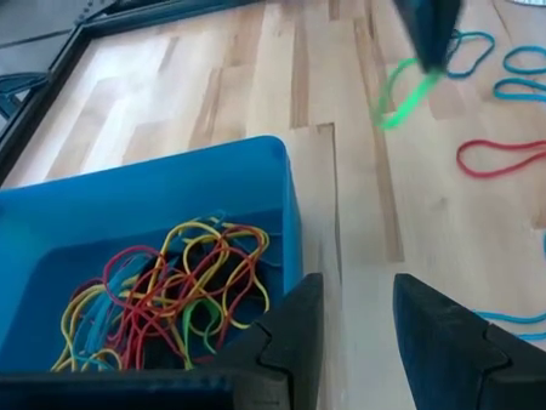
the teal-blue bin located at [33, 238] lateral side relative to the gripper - left
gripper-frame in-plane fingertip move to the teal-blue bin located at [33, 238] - 25 cm left, 7 cm down
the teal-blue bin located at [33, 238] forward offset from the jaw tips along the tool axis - 20 cm
